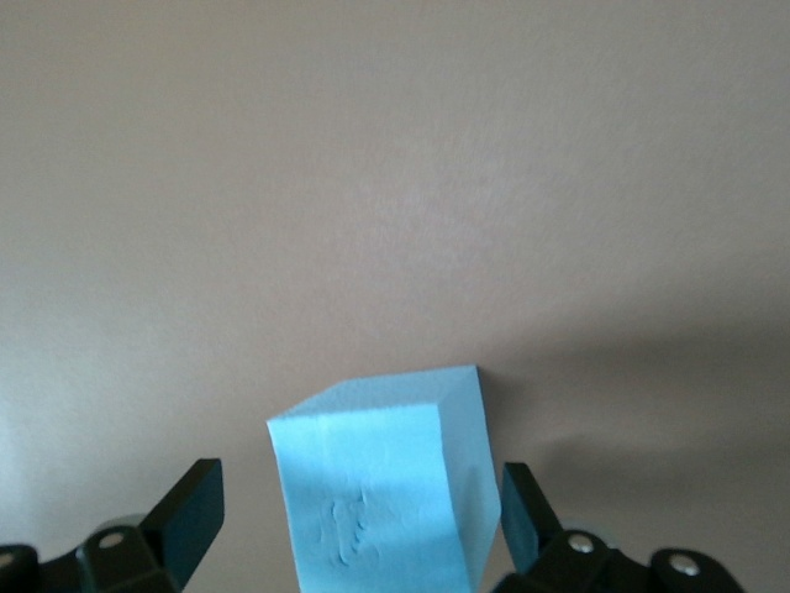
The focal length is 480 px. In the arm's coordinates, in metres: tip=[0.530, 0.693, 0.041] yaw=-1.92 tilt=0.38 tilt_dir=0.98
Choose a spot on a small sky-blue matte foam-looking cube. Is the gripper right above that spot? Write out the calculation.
Small sky-blue matte foam-looking cube: pixel (385, 463)
Spot straight below the gripper: (366, 472)
Offset right in the picture ≈ 0.017 m
Offset up in the picture ≈ 0.012 m
Picture right, in the arm's axes = (cos(yaw), sin(yaw)) = (cos(-1.92), sin(-1.92)) = (-0.342, -0.940)
Picture up, in the arm's axes = (-sin(yaw), cos(yaw)) = (0.940, -0.342)
Move = offset right × picture right + offset up × picture up = 0.017 × (-0.342, -0.940) + 0.012 × (0.940, -0.342) = (0.005, -0.020) m
Goal = tip + move = (0.530, 0.693) + (0.005, -0.020) = (0.535, 0.673) m
Distance to move = √(0.005² + (-0.020)²) = 0.021 m
Lined up (within 0.02 m)? 0.021 ≥ 0.02, so no
